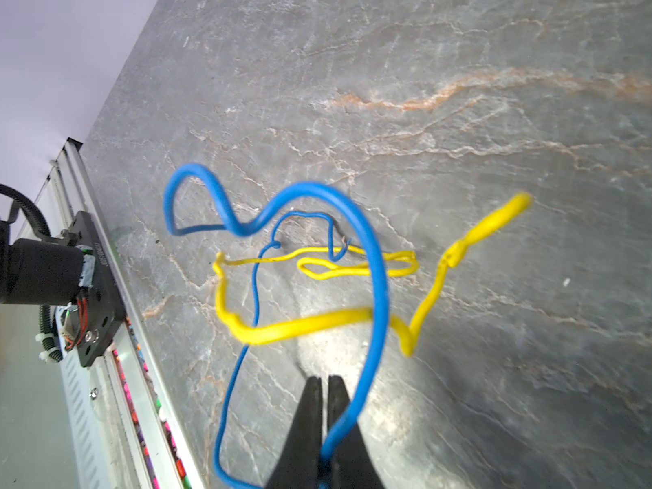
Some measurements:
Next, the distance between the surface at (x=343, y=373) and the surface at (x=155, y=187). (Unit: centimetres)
27.3
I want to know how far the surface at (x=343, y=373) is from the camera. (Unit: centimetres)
15.1
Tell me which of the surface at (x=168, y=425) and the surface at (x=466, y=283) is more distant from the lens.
surface at (x=168, y=425)
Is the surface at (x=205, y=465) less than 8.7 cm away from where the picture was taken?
No
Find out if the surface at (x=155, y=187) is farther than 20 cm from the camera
Yes
